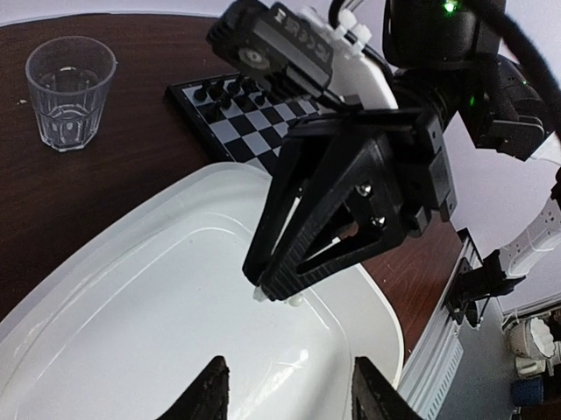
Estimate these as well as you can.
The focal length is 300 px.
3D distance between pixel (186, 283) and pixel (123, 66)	297 millimeters
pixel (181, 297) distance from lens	250 millimeters
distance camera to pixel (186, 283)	257 millimeters
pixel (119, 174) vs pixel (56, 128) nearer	pixel (56, 128)
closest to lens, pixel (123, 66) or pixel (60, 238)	pixel (60, 238)
